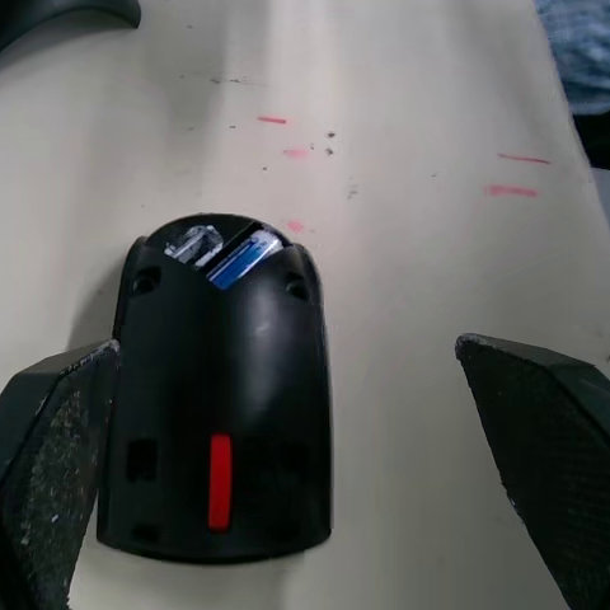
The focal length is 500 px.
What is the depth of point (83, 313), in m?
0.155
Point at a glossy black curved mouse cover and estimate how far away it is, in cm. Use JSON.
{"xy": [219, 463], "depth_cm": 11.5}
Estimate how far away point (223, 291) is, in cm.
13.7
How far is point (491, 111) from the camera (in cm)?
21.7
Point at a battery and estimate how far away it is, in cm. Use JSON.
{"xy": [263, 242], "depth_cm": 15.0}
